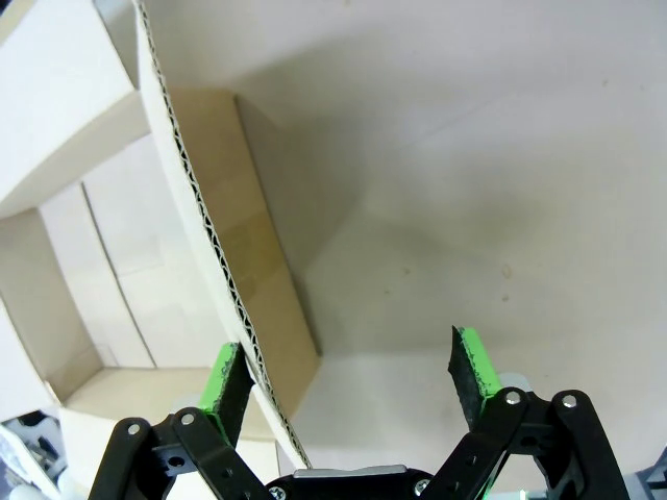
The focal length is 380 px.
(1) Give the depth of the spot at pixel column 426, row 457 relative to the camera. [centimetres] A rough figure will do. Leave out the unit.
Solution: 36
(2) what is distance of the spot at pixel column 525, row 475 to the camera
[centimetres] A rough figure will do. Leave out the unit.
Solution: 34
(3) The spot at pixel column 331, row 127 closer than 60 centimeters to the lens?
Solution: Yes.
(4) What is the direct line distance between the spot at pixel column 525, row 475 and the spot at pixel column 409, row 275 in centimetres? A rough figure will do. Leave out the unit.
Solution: 28
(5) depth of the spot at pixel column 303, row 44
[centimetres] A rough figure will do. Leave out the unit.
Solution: 26
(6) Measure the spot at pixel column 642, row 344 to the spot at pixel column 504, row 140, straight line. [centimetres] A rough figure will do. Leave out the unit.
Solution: 22
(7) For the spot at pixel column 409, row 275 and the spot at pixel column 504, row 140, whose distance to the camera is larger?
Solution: spot at pixel column 409, row 275
